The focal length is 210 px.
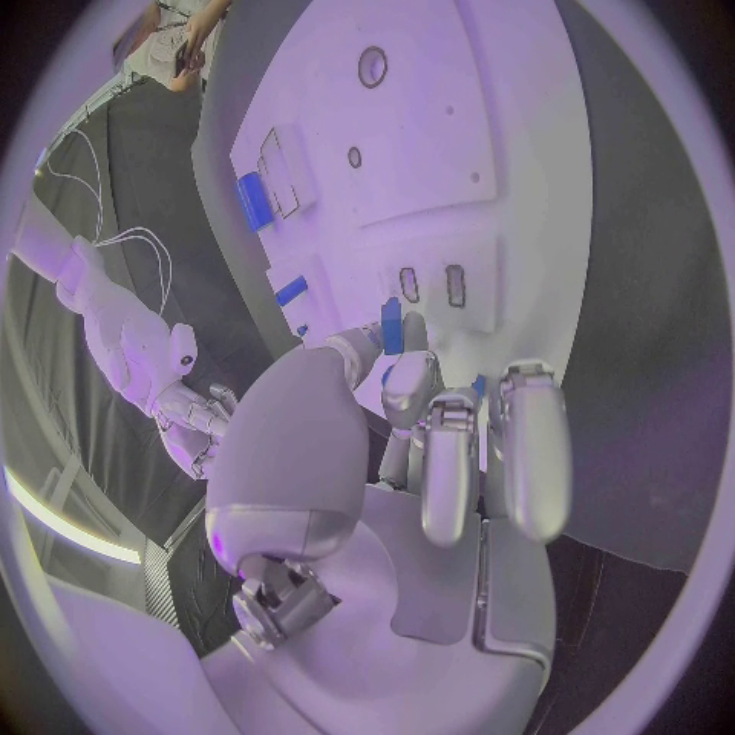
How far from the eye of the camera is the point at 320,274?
21.8 centimetres

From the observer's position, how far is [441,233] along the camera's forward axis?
0.115 m

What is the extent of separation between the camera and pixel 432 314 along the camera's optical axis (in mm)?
151

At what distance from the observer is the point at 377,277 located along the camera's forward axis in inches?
6.65

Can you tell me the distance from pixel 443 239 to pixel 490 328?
0.055 metres

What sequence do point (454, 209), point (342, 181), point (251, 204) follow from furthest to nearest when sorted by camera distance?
point (251, 204), point (342, 181), point (454, 209)

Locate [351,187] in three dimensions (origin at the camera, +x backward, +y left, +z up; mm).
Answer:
(-133, 15, 110)

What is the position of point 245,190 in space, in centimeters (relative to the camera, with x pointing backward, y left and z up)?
(-18.7, 15.1, 17.4)

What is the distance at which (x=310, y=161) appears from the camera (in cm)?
14.3

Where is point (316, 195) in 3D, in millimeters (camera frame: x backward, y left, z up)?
(-162, 50, 130)

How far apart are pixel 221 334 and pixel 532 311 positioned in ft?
3.844

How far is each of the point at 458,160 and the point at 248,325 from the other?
1.147m

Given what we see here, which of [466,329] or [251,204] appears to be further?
[251,204]

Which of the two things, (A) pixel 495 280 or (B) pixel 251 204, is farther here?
(B) pixel 251 204

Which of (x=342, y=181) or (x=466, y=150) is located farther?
(x=342, y=181)

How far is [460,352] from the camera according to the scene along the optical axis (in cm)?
15.9

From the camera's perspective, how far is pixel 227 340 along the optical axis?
0.929 meters

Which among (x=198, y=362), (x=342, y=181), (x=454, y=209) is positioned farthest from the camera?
(x=198, y=362)

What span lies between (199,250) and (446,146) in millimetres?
1011

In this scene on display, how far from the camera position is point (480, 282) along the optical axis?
112 millimetres

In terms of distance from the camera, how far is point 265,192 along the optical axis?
7.71 inches

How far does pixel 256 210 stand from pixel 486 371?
285mm

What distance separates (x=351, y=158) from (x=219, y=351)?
111.4 cm
